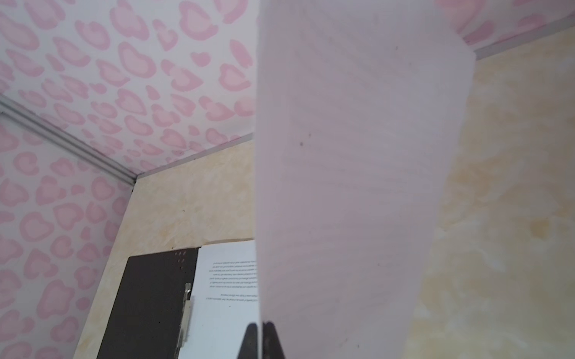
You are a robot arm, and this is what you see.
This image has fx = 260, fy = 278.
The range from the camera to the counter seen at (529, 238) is 28.9 cm.
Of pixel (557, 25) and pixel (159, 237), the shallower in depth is pixel (557, 25).
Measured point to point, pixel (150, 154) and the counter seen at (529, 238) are 79.0 cm apart.
